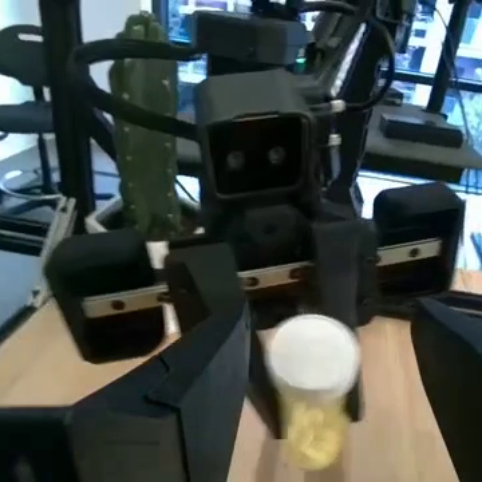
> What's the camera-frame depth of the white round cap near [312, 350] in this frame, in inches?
Roughly 5.0 in.
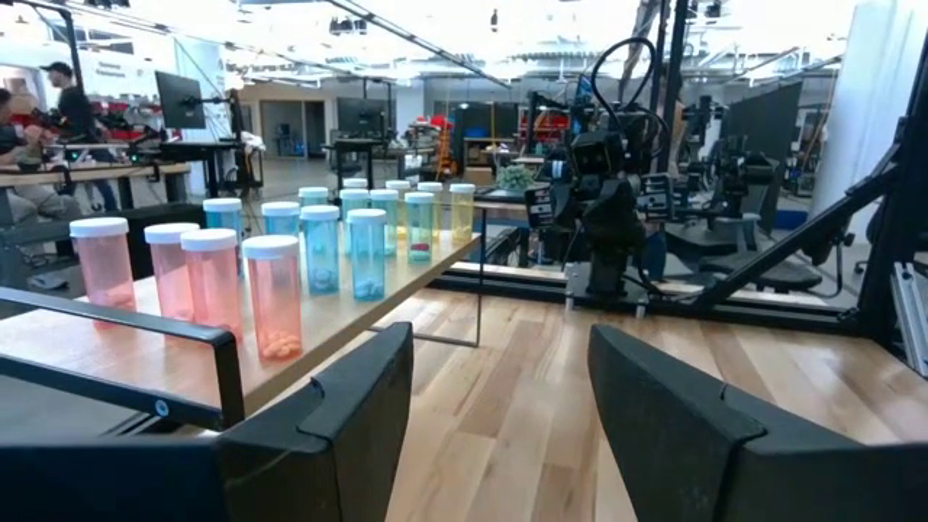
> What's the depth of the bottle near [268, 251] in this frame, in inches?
Roughly 9.2 in.
